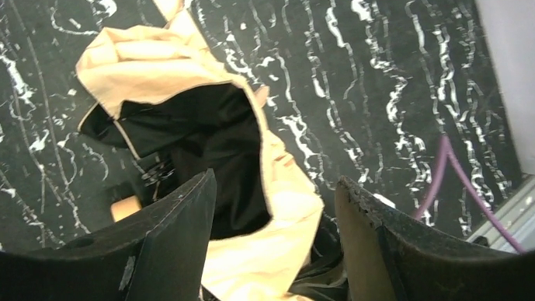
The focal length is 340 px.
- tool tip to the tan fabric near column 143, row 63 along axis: 154 mm.
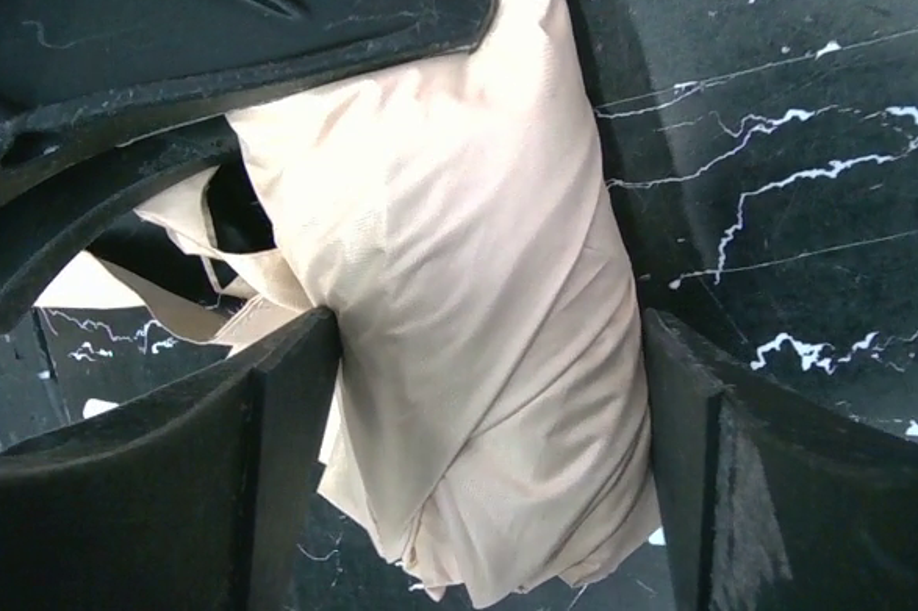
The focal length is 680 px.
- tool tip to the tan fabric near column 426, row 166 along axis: 8 mm.
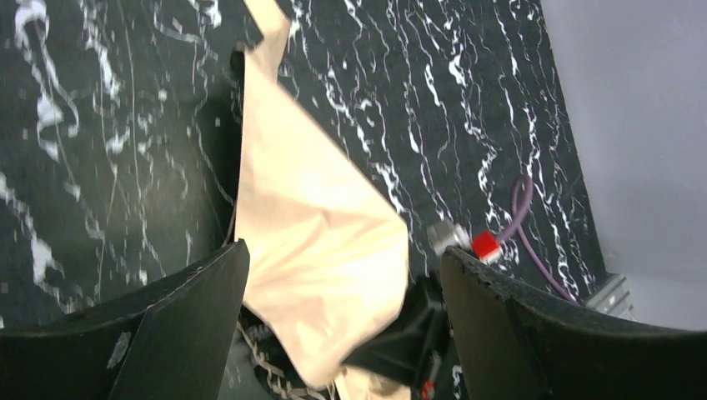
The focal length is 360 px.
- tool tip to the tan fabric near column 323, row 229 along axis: 77 mm.
